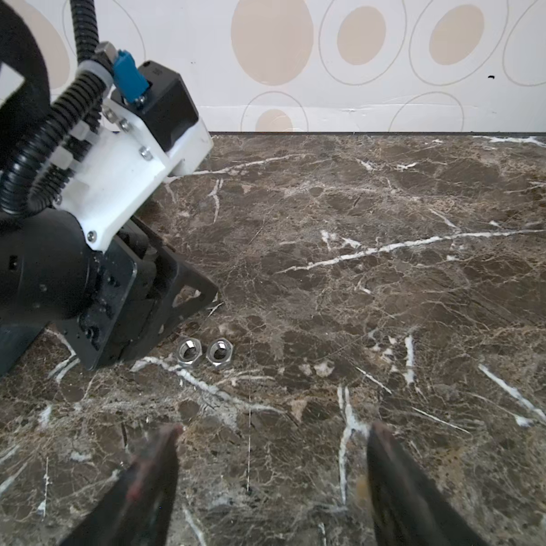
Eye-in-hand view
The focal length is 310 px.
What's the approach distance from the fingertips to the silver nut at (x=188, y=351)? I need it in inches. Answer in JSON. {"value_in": 5.6}
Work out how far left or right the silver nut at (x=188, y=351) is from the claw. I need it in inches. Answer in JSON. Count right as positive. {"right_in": -2.8}
